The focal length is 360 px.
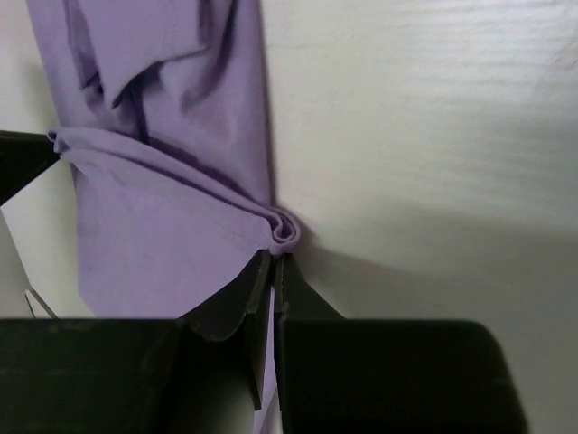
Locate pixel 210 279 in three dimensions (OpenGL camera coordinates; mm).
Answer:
(-46, -34, -208)

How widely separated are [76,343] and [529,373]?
0.127 m

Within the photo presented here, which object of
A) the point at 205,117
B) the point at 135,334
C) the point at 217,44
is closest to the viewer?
the point at 135,334

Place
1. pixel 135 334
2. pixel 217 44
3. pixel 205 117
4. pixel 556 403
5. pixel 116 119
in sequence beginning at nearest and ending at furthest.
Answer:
pixel 135 334, pixel 556 403, pixel 217 44, pixel 205 117, pixel 116 119

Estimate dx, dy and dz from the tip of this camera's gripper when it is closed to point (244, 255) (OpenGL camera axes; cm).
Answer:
(-1.6, 0.0, -2.8)

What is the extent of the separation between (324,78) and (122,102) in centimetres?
12.3

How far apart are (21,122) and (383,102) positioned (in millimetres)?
420

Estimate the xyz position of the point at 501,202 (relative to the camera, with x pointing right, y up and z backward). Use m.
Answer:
(0.060, 0.005, -0.099)

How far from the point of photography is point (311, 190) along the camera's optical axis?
0.143 meters

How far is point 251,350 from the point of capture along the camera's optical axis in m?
0.084

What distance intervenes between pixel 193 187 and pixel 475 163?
13.2cm

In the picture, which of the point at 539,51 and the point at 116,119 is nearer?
the point at 539,51

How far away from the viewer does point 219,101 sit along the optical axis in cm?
15.4

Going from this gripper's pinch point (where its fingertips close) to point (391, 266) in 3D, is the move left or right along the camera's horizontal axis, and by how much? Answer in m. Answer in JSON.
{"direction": "right", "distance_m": 0.044}

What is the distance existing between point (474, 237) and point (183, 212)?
0.151 meters

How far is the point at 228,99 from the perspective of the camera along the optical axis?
0.150 m

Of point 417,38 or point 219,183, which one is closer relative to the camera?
point 417,38

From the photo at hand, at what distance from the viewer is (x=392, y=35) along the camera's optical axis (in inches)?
4.08

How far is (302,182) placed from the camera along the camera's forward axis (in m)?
0.144

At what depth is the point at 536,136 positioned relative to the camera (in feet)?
0.291

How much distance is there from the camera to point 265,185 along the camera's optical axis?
15.5 cm

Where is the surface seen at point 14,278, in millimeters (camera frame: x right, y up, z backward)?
(-590, -121, -751)

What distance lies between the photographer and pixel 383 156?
11.8 cm

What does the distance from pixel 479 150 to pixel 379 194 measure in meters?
0.035

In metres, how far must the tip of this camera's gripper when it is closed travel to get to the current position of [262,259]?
0.016

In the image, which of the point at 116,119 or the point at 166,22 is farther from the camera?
the point at 116,119

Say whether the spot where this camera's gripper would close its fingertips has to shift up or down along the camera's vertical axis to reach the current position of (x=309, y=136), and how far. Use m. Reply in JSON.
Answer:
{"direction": "up", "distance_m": 0.049}
